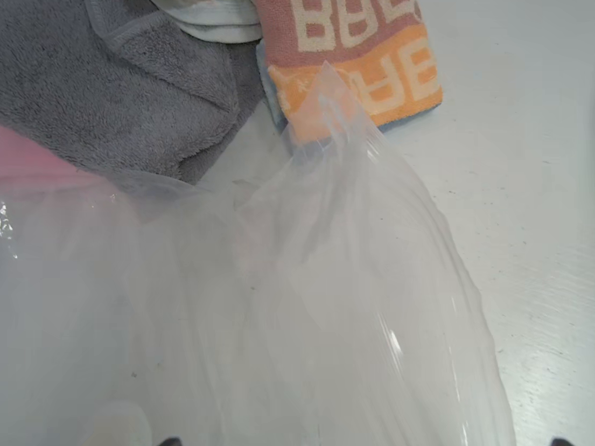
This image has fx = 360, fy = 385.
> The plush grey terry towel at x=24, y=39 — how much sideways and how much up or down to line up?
Left 7.8 inches and up 3.4 inches
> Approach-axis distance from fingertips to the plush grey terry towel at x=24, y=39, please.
7.8 inches
